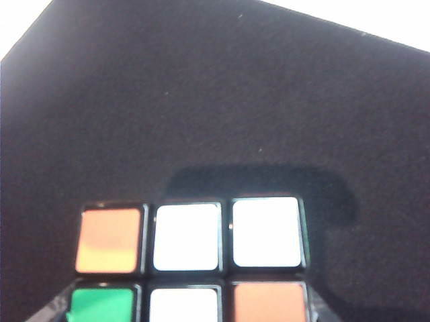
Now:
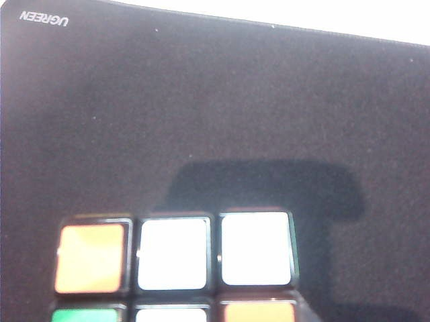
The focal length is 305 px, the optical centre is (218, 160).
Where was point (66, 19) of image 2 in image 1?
out of view
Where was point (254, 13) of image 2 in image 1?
[335, 15]
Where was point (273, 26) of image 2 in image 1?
[354, 32]
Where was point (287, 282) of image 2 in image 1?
moved
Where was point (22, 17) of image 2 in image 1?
out of view
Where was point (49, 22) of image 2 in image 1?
out of view
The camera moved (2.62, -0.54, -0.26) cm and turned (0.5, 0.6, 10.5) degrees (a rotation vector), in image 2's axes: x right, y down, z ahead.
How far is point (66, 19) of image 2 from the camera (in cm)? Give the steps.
In image 1: out of view, so can't triangulate
Depth by eye ~ 18.8 cm
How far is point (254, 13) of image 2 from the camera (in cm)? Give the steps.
In image 1: (335, 15)
Lens distortion: small
Without the rotation = (335, 15) rotated by (-0.5, -0.6, -10.5) degrees = (303, 0)
Disparity in x = 303 - 254 = 49 px
Pixels from centre = 303 - 218 = 85 px
Depth = (focal length * move right - pixels from centre * move ahead) / disparity = (305 * 2.62 - 85 * (-0.26)) / 49 = (799.1 - (-22.1)) / 49 = 821.2 / 49 = 16.8 cm
